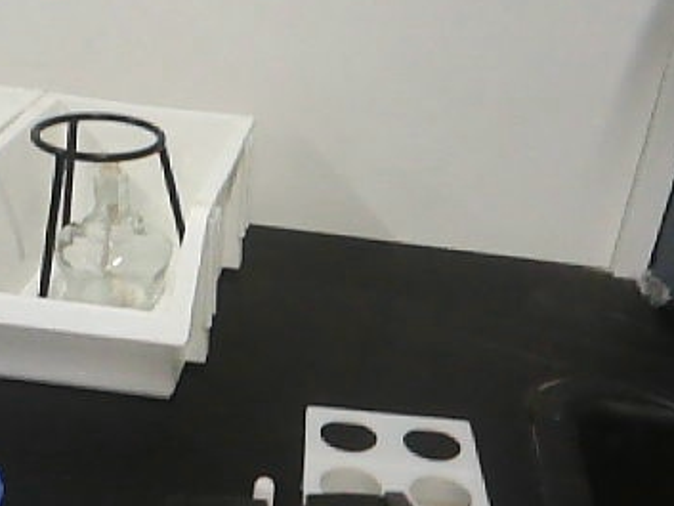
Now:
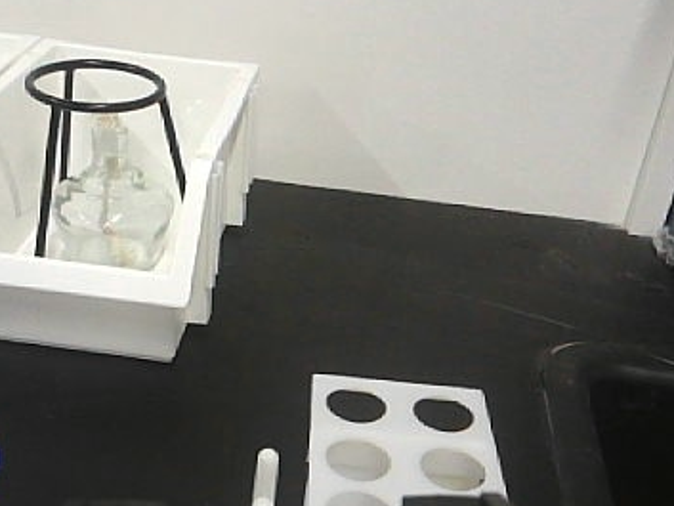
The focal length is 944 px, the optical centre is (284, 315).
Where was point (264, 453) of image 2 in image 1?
[260, 481]
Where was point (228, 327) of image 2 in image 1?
[225, 365]
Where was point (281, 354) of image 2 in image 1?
[277, 389]
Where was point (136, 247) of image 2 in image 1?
[136, 289]
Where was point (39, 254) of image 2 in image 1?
[42, 296]
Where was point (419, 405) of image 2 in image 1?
[408, 436]
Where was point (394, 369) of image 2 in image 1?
[385, 403]
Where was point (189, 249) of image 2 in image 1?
[188, 290]
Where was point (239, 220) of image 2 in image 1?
[236, 263]
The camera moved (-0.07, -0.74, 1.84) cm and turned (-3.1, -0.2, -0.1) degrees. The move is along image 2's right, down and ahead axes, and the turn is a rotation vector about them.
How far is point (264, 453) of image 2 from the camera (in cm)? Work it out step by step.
Same point in image 1: (260, 481)
Lens distortion: small
With the camera's turn undone = (260, 481) rotated by (3.1, 0.2, 0.1) degrees = (263, 429)
Disparity in y = 429 - 453 = -24 px
Pixels from centre = 429 - 315 = 114 px
Depth = (focal length · move down - pixels from centre · move ahead) / disparity = (944 · (-0.74) - 114 · 1.84) / (-24) = (-698.56 - 209.76) / (-24) = -908.32 / (-24) = 37.8 cm
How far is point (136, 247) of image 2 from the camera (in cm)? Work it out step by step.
Same point in image 1: (136, 289)
Lens distortion: small
With the camera's turn undone = (136, 289) rotated by (3.1, 0.2, 0.1) degrees = (139, 238)
Disparity in y = 238 - 247 = -9 px, too small to triangulate
Depth by eye ≈ 59.1 cm
